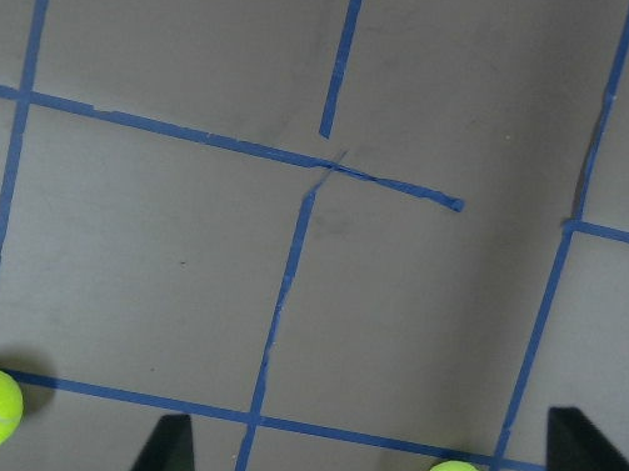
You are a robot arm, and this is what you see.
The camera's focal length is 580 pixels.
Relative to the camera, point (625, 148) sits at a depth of 0.511 meters.
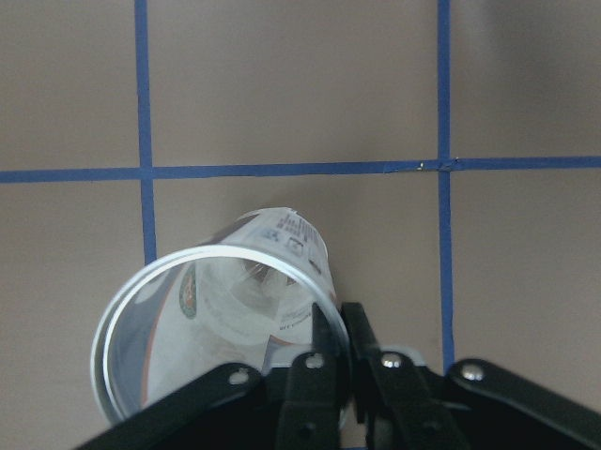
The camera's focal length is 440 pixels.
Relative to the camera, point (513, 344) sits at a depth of 0.365 meters.
